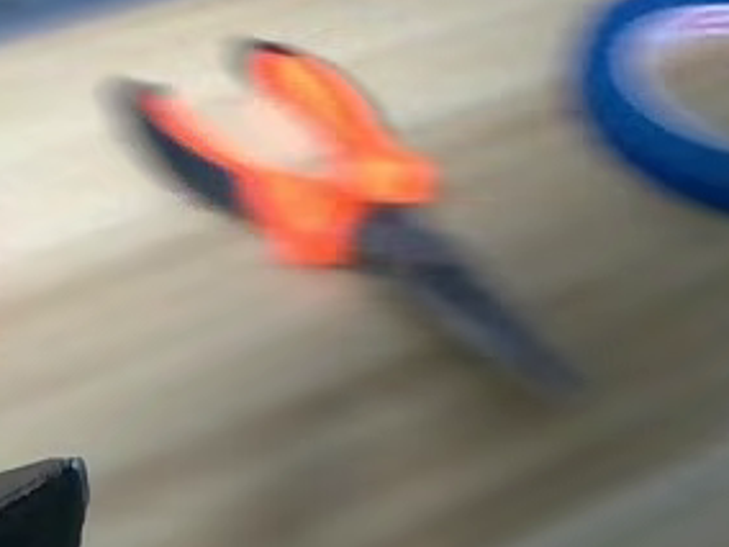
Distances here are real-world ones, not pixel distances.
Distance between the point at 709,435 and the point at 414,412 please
2.8 inches

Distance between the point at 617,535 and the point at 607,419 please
1.2 inches

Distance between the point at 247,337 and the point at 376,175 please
2.2 inches

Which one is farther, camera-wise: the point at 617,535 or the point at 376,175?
the point at 376,175

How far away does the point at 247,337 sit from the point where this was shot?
10.1 inches

